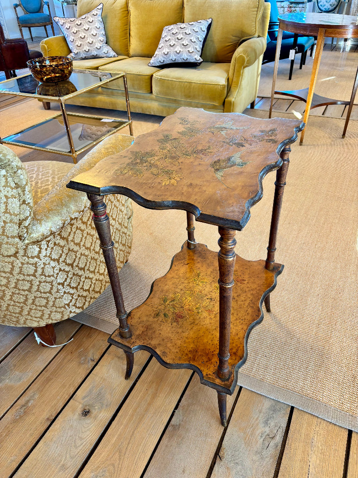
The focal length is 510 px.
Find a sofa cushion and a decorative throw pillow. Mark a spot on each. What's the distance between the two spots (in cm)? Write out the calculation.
Sofa cushion: at (193, 83), depth ≈ 326.1 cm
Decorative throw pillow: at (181, 44), depth ≈ 342.2 cm
Gap across the image ≈ 31.8 cm
Depth gap = 342.2 - 326.1 = 16.1 cm
Straight-line distance = √(gap across the image² + depth gap²) = √(31.8² + 16.1²) = 35.6 cm
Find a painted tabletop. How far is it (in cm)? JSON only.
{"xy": [197, 164], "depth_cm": 159.4}
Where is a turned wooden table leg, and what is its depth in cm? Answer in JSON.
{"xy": [225, 309], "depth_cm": 157.2}
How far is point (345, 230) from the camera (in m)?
2.465
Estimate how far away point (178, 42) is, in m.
3.429
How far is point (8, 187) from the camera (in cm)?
164.6
